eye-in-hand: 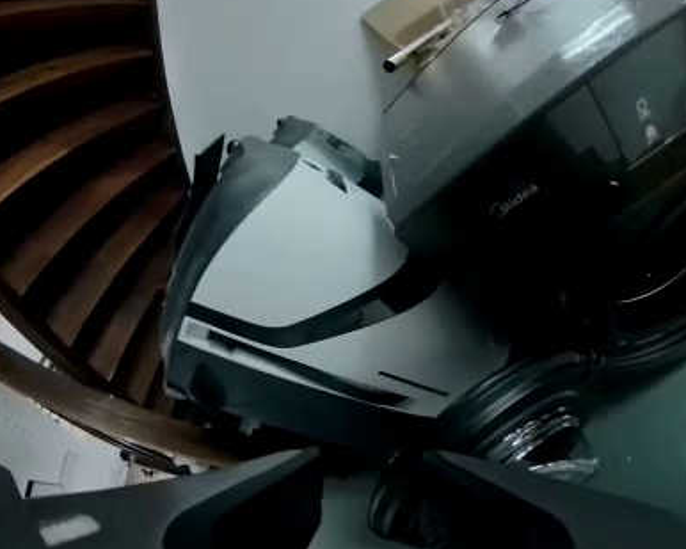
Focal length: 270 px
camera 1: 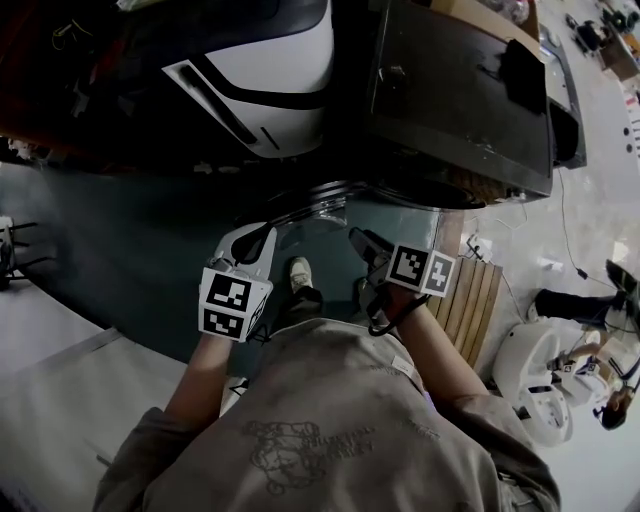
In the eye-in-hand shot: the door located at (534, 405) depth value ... 27cm
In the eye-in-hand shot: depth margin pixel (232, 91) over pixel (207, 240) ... 85cm
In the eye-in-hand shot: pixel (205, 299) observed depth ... 47cm
